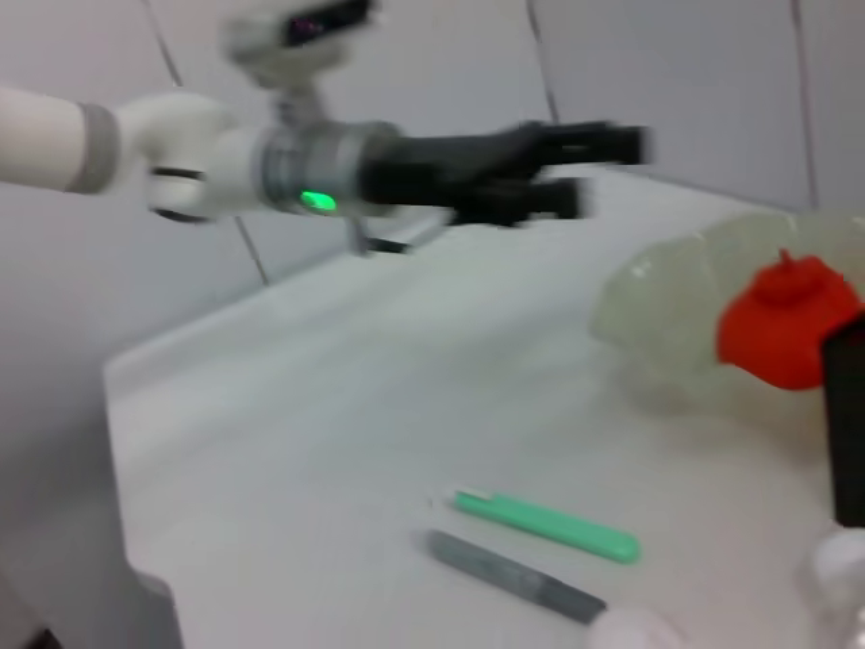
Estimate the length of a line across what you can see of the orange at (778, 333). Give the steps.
True size ≈ 7.8 cm
Opposite edges: (757, 376), (818, 258)
Size in pixels = √((818 − 757)² + (376 − 258)²) = 133 px
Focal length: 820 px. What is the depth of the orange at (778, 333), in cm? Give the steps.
Distance = focal length × true size ÷ size in pixels = 820 × 7.8 ÷ 133 = 48.1 cm
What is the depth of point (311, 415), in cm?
65.4
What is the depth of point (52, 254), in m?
0.844
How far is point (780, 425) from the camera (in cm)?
48.3
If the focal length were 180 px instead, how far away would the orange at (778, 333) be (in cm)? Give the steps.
Distance = focal length × true size ÷ size in pixels = 180 × 7.8 ÷ 133 = 10.6 cm
